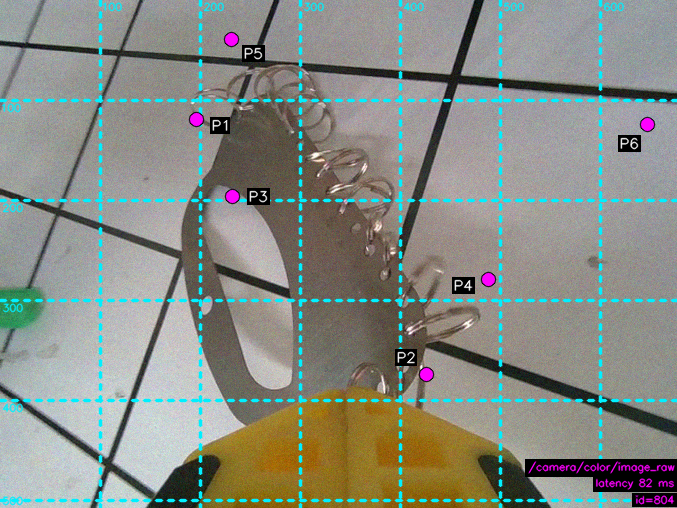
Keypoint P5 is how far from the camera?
roughly 0.214 m
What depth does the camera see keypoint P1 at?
roughly 0.211 m
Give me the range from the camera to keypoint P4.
roughly 0.144 m
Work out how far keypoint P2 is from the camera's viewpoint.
roughly 0.145 m
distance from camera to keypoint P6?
roughly 0.135 m
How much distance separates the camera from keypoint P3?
roughly 0.192 m
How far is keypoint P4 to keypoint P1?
roughly 0.161 m
